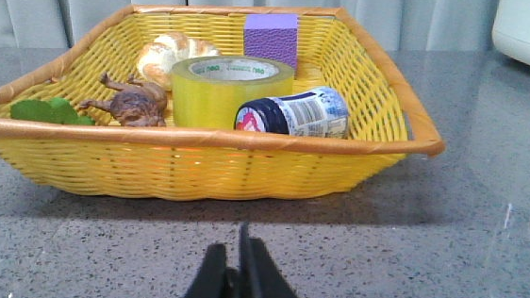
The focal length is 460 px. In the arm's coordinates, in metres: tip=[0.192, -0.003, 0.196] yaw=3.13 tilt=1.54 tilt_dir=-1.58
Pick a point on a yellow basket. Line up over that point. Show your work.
Yellow basket: at (194, 166)
Spot straight below the gripper: below the picture
Offset right in the picture ≈ -0.026 m
Offset up in the picture ≈ 0.156 m
Picture right, in the arm's axes = (cos(yaw), sin(yaw)) = (cos(3.13), sin(3.13)) = (-1.000, 0.012)
Picture up, in the arm's axes = (-sin(yaw), cos(yaw)) = (-0.012, -1.000)
Move = offset right · picture right + offset up · picture up = -0.026 · (-1.000, 0.012) + 0.156 · (-0.012, -1.000) = (0.024, -0.156) m
Goal = tip + move = (0.192, -0.003) + (0.024, -0.156) = (0.216, -0.159) m
Distance to move = √(0.024² + (-0.156)²) = 0.158 m
Lined up before the move (within 0.02 m)? 0.158 ≥ 0.02, so no
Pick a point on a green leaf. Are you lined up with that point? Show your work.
Green leaf: at (47, 111)
Spot straight below the gripper: below the picture
Offset right in the picture ≈ -0.120 m
Offset up in the picture ≈ 0.187 m
Picture right, in the arm's axes = (cos(yaw), sin(yaw)) = (cos(3.13), sin(3.13)) = (-1.000, 0.012)
Picture up, in the arm's axes = (-sin(yaw), cos(yaw)) = (-0.012, -1.000)
Move = offset right · picture right + offset up · picture up = -0.120 · (-1.000, 0.012) + 0.187 · (-0.012, -1.000) = (0.118, -0.188) m
Goal = tip + move = (0.192, -0.003) + (0.118, -0.188) = (0.310, -0.191) m
Distance to move = √(0.118² + (-0.188)²) = 0.222 m
Lined up (within 0.02 m)? 0.222 ≥ 0.02, so no
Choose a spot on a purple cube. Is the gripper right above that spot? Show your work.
Purple cube: at (269, 35)
Spot straight below the gripper: below the picture
Offset right in the picture ≈ 0.038 m
Offset up in the picture ≈ 0.425 m
Picture right, in the arm's axes = (cos(yaw), sin(yaw)) = (cos(3.13), sin(3.13)) = (-1.000, 0.012)
Picture up, in the arm's axes = (-sin(yaw), cos(yaw)) = (-0.012, -1.000)
Move = offset right · picture right + offset up · picture up = 0.038 · (-1.000, 0.012) + 0.425 · (-0.012, -1.000) = (-0.043, -0.425) m
Goal = tip + move = (0.192, -0.003) + (-0.043, -0.425) = (0.149, -0.428) m
Distance to move = √((-0.043)² + (-0.425)²) = 0.427 m
Lined up (within 0.02 m)? 0.427 ≥ 0.02, so no
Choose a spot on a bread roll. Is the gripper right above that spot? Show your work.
Bread roll: at (170, 53)
Spot straight below the gripper: below the picture
Offset right in the picture ≈ -0.070 m
Offset up in the picture ≈ 0.409 m
Picture right, in the arm's axes = (cos(yaw), sin(yaw)) = (cos(3.13), sin(3.13)) = (-1.000, 0.012)
Picture up, in the arm's axes = (-sin(yaw), cos(yaw)) = (-0.012, -1.000)
Move = offset right · picture right + offset up · picture up = -0.070 · (-1.000, 0.012) + 0.409 · (-0.012, -1.000) = (0.065, -0.410) m
Goal = tip + move = (0.192, -0.003) + (0.065, -0.410) = (0.257, -0.413) m
Distance to move = √(0.065² + (-0.410)²) = 0.415 m
Lined up (within 0.02 m)? 0.415 ≥ 0.02, so no
